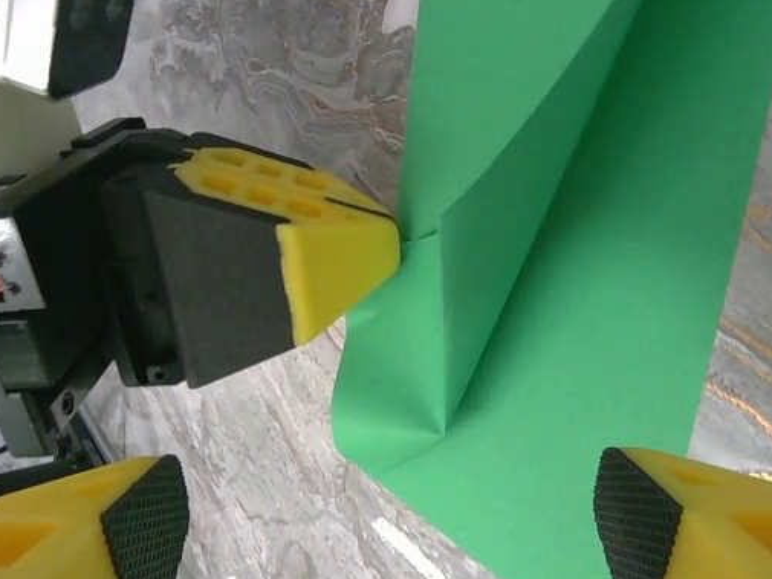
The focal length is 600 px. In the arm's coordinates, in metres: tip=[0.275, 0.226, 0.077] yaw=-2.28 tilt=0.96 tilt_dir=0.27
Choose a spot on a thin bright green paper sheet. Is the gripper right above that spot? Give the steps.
Thin bright green paper sheet: at (601, 35)
Going straight down, the gripper lands at: (610, 412)
Error right in the picture ≈ 0.005 m
Error up in the picture ≈ 0.083 m
Picture right, in the arm's axes = (cos(yaw), sin(yaw)) = (cos(-2.28), sin(-2.28)) = (-0.651, -0.759)
Picture up, in the arm's axes = (-sin(yaw), cos(yaw)) = (0.759, -0.651)
Move = error right * picture right + error up * picture up = 0.005 * (-0.651, -0.759) + 0.083 * (0.759, -0.651) = (0.060, -0.058) m
Goal = tip + move = (0.275, 0.226) + (0.060, -0.058) = (0.335, 0.168) m
Distance to move = sqrt(0.060^2 + (-0.058)^2) = 0.083 m
Lined up (within 0.02 m)? 0.083 >= 0.02, so no
